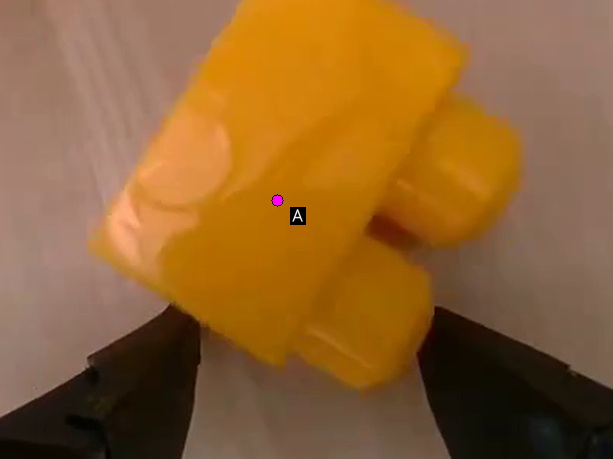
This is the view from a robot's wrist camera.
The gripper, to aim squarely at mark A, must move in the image up.
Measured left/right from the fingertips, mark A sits 0.008 m to the left.
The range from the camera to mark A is 0.081 m.
